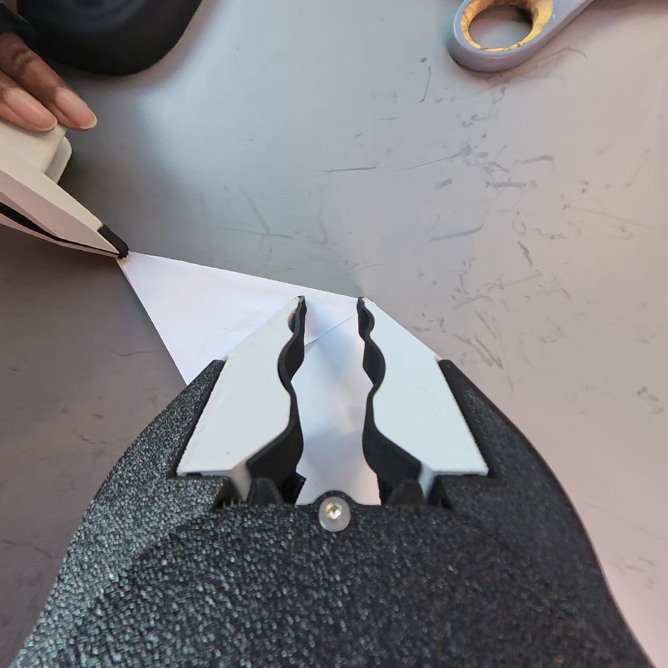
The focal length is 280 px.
Find out if the spot at [431, 219] is farther than 60mm from the camera
[1] Yes [2] No
[1]

Compute the depth of the spot at [585, 273] in camera coordinates.
[1] 329mm [2] 223mm [3] 151mm
[3]

Checking: how far is the spot at [563, 153] from my camera right now?
[1] 873mm [2] 274mm [3] 153mm [4] 489mm
[3]

How far is the spot at [243, 615] from me, looking through this camera?
[1] 23mm [2] 40mm
[2]

